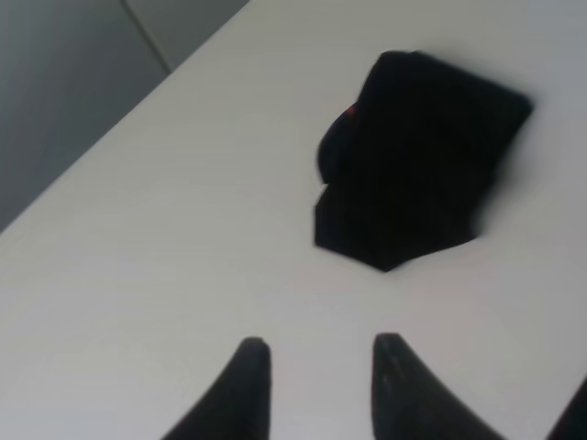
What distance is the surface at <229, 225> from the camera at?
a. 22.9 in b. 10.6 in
a. 22.9 in
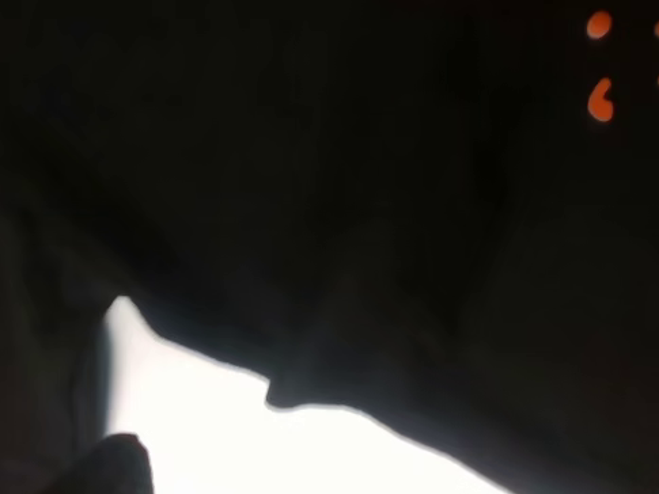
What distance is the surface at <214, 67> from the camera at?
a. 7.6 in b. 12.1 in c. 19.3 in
a. 7.6 in
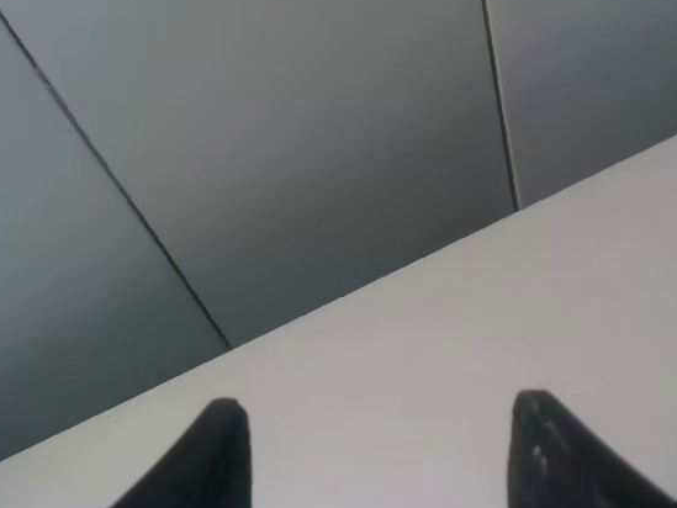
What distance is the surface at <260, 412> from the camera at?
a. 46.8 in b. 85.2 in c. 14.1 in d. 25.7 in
d. 25.7 in
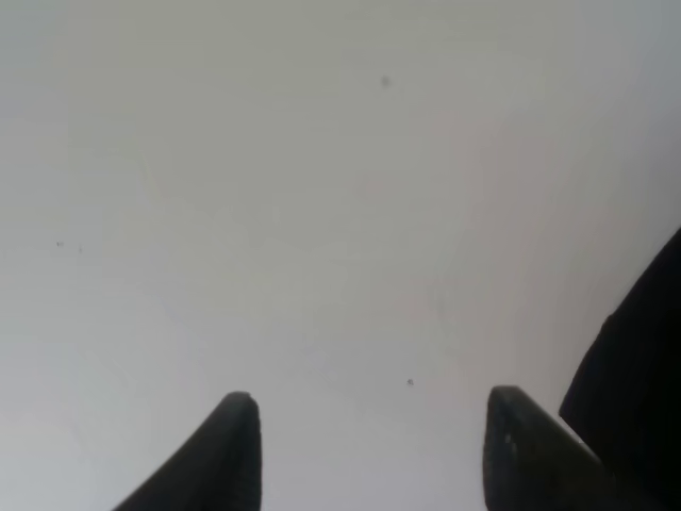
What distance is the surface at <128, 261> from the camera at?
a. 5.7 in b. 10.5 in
b. 10.5 in
